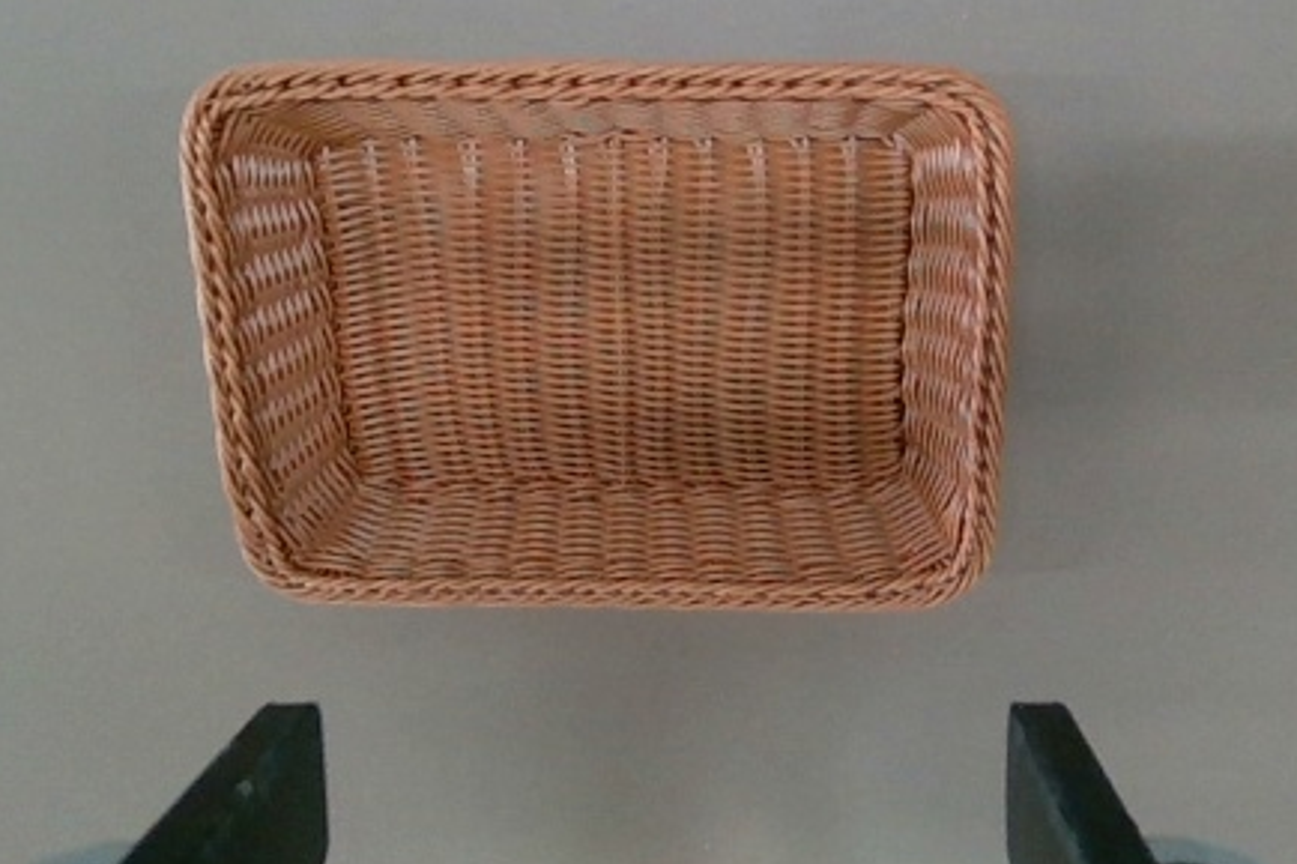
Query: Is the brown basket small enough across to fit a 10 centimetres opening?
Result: No
